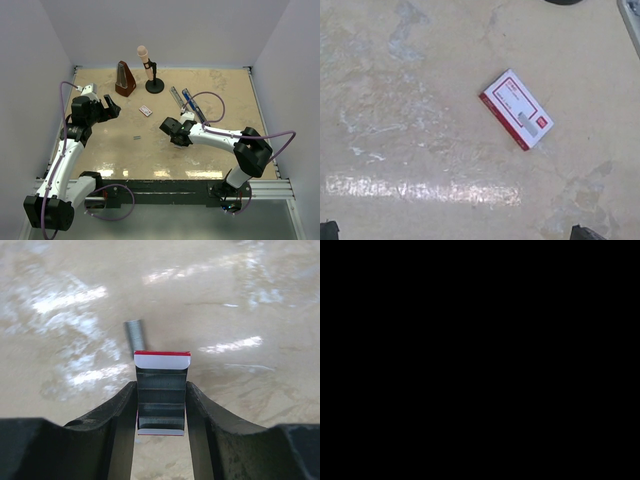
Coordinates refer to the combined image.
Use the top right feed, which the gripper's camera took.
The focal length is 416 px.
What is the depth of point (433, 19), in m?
0.373
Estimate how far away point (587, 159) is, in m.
0.423
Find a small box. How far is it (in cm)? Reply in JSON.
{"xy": [518, 108], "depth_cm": 38.4}
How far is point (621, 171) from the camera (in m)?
0.439
